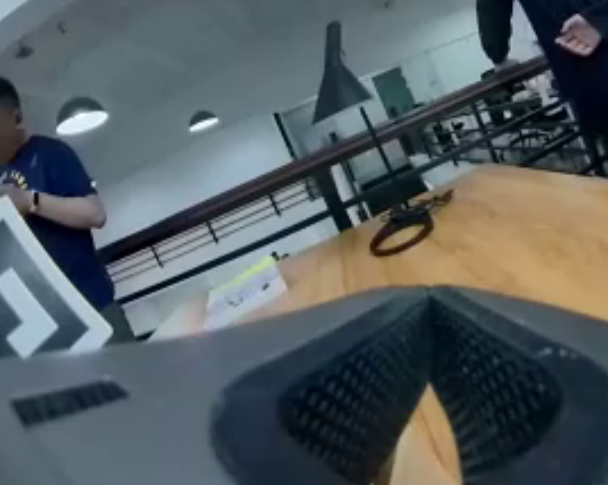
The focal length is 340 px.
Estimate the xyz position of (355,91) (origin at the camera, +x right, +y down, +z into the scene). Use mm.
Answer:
(86, -281, 608)

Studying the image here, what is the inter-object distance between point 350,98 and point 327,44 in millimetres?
193

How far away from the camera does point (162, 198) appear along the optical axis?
6.866 m

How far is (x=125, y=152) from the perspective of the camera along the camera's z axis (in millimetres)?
6727

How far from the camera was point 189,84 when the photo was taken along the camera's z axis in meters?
6.227

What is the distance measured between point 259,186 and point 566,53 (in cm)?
118.2

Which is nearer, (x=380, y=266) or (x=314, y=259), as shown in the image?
(x=380, y=266)

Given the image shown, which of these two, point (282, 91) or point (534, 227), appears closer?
point (534, 227)

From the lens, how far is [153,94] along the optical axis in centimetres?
627.2

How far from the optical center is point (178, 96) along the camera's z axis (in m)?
6.332

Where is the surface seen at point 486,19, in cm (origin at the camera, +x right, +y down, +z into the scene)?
(60.2, -75.1, 88.8)

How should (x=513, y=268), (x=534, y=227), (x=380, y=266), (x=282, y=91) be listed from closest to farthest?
(x=513, y=268) → (x=534, y=227) → (x=380, y=266) → (x=282, y=91)

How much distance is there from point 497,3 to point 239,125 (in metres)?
6.005

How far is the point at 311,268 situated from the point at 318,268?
2.9 cm

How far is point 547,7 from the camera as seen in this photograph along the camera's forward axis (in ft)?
2.099

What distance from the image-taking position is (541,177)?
57.4 centimetres

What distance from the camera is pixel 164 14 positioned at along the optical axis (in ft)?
13.061

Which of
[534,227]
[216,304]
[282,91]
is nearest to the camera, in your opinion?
[534,227]

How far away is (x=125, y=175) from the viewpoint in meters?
6.848

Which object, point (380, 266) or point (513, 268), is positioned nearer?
point (513, 268)

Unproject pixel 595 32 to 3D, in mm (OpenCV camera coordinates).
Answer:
(721, -493, 540)

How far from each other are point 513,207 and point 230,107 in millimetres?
6442

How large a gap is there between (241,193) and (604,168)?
1691mm
